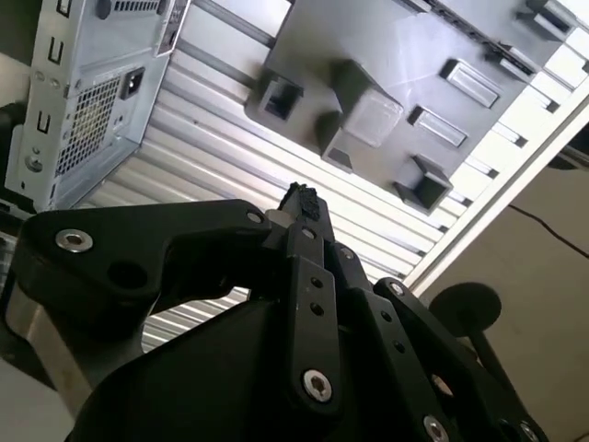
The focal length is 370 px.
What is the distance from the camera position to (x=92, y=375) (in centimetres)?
6.0

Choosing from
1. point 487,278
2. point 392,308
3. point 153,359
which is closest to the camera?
point 153,359

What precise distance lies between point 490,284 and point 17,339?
1.686m

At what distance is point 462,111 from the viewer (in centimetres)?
33.8

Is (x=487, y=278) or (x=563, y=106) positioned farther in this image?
(x=487, y=278)

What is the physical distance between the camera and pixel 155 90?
0.330 metres

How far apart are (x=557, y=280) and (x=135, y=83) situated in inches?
68.89

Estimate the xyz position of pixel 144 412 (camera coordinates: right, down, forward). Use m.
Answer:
(-0.021, 0.028, 0.052)

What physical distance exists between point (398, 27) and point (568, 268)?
1.589m

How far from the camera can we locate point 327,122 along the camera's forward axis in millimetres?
345

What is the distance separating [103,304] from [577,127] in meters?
0.438

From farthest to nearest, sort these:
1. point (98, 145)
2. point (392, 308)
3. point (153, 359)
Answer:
point (98, 145) > point (392, 308) > point (153, 359)

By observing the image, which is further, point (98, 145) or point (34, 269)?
point (98, 145)

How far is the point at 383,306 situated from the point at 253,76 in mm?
287

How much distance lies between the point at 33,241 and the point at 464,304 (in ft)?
5.592

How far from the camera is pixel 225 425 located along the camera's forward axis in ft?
0.183

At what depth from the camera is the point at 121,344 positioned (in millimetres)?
67

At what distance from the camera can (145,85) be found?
1.057 ft

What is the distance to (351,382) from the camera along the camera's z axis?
7.7 cm

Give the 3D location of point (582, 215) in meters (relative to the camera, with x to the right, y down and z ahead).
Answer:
(1.055, -0.016, 1.316)

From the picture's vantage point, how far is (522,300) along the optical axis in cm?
155.7

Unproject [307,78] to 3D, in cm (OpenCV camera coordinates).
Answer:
(1.3, -12.7, 32.7)

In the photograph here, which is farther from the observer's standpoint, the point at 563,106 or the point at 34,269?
the point at 563,106
